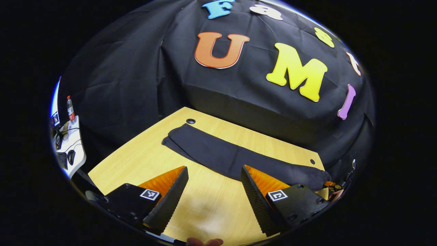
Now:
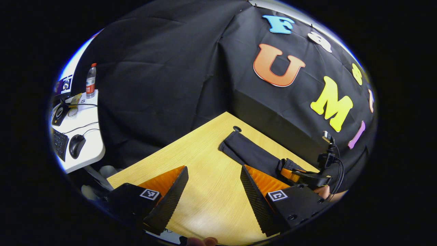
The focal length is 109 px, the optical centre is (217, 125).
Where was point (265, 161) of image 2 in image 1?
[215, 151]
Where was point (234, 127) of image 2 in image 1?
[187, 120]
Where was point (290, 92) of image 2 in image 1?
[238, 70]
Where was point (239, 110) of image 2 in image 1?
[194, 102]
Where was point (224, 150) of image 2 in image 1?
[167, 144]
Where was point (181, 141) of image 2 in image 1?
[131, 142]
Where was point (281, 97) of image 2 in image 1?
[230, 78]
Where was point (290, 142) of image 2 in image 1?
[257, 123]
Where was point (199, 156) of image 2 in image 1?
[142, 152]
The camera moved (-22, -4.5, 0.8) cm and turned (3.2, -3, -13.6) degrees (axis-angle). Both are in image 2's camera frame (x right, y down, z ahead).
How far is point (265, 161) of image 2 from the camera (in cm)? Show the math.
Match in image 1: (215, 151)
Lens distortion: too large to triangulate
Depth ≈ 41.0 cm
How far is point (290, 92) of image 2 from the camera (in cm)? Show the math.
Match in image 1: (238, 70)
Lens distortion: too large to triangulate
Depth ≈ 51.4 cm
